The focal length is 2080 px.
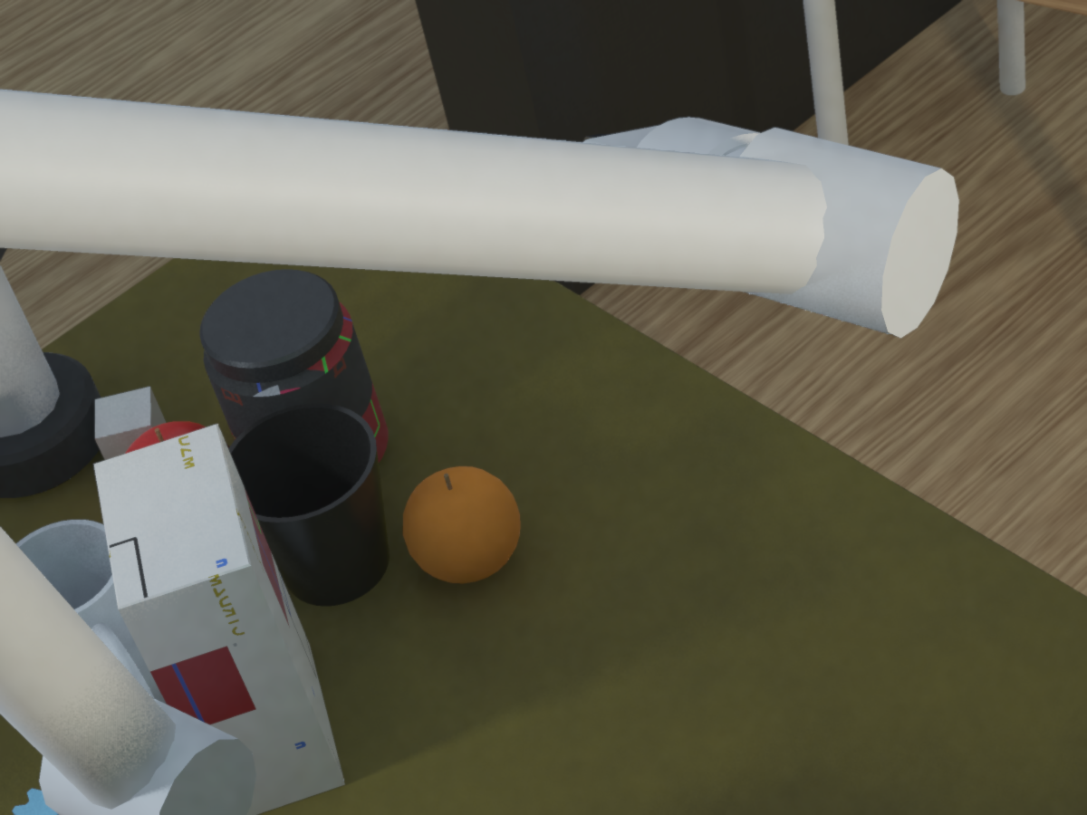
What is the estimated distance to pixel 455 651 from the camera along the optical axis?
1.069 m

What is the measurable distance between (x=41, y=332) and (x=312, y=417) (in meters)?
1.335

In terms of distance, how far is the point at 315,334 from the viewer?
109.4 centimetres

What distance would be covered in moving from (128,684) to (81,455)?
1.522ft

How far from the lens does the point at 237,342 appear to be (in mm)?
1100

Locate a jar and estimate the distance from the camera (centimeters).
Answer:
[285, 351], 108.9 centimeters

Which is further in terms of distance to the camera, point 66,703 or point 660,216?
point 66,703

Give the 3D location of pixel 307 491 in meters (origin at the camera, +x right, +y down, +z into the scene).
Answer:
(-0.128, 0.045, 1.127)

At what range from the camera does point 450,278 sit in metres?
1.276

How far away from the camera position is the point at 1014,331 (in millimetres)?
2081

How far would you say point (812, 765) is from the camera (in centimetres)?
98.2

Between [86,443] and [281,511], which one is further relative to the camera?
[86,443]

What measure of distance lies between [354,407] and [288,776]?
219mm

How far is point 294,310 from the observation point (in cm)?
111.1

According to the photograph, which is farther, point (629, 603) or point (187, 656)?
point (629, 603)

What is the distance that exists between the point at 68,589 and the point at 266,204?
541 mm

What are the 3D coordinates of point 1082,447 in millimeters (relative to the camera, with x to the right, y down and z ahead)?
(507, 38, 1958)

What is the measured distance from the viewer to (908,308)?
684 mm
